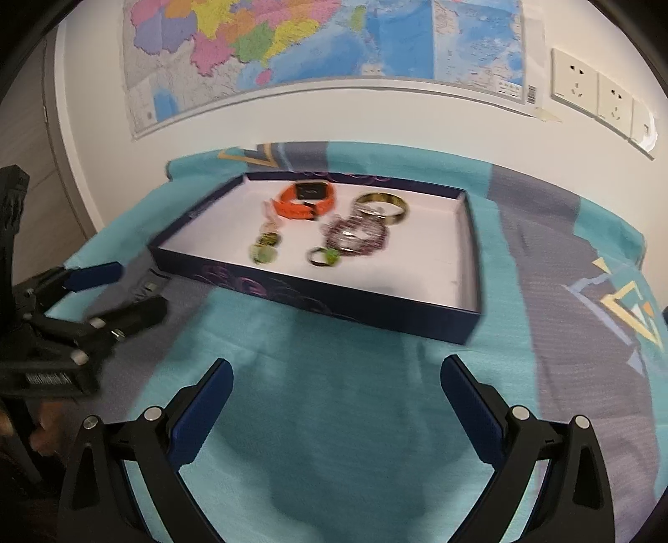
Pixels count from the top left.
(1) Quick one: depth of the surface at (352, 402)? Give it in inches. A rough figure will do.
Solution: 5 in
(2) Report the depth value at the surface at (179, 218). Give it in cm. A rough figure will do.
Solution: 24 cm
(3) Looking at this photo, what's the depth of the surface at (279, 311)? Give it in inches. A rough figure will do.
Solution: 7 in
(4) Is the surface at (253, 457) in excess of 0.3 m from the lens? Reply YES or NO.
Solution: NO
